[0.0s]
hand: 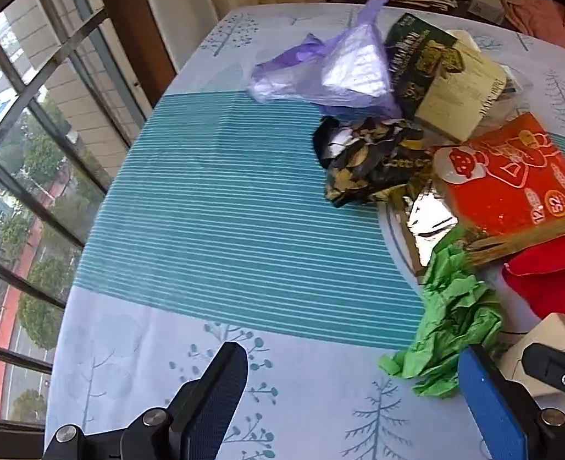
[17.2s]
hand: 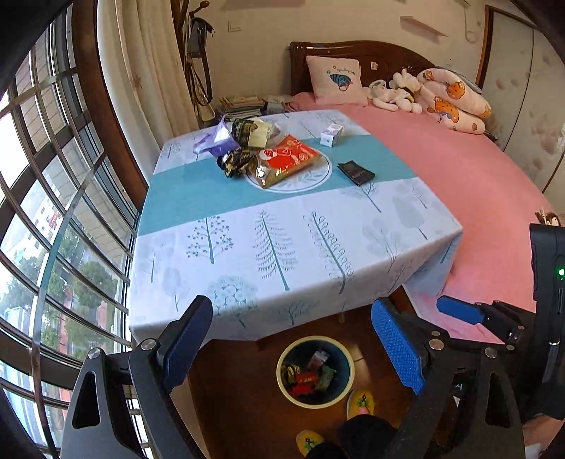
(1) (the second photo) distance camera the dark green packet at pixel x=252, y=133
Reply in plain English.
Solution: The distance between the camera and the dark green packet at pixel x=252, y=133 comes out to 49.2 centimeters.
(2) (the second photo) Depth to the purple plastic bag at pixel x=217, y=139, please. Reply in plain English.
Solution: From the look of it, the purple plastic bag at pixel x=217, y=139 is 43.9 centimeters from the camera.
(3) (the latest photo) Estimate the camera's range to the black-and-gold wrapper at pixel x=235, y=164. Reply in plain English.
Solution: The depth of the black-and-gold wrapper at pixel x=235, y=164 is 46.0 centimeters.
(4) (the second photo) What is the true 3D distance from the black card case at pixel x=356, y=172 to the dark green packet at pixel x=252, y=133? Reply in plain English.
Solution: The real-world distance between the black card case at pixel x=356, y=172 and the dark green packet at pixel x=252, y=133 is approximately 27.1 centimeters.
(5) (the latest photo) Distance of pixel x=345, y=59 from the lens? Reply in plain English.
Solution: Pixel x=345, y=59 lies at roughly 113.9 centimeters from the camera.
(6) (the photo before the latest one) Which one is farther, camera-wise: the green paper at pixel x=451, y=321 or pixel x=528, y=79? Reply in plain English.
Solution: Looking at the green paper at pixel x=451, y=321 and pixel x=528, y=79, the one further back is pixel x=528, y=79.
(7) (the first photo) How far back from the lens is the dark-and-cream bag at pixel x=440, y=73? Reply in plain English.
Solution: The distance from the camera to the dark-and-cream bag at pixel x=440, y=73 is 20.8 centimeters.
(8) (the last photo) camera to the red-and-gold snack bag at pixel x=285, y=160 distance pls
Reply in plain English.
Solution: The red-and-gold snack bag at pixel x=285, y=160 sits 47.2 centimeters from the camera.
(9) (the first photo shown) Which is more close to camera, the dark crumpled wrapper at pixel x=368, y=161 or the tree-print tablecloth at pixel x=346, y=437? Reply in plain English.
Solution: In the depth comparison of the dark crumpled wrapper at pixel x=368, y=161 and the tree-print tablecloth at pixel x=346, y=437, the closer one is the tree-print tablecloth.
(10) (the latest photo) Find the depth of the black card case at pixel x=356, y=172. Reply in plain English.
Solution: The black card case at pixel x=356, y=172 lies at roughly 47.4 centimeters from the camera.
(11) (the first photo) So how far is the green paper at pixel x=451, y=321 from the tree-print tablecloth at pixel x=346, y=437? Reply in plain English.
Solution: As the crow flies, the green paper at pixel x=451, y=321 to the tree-print tablecloth at pixel x=346, y=437 is 8.9 centimeters.
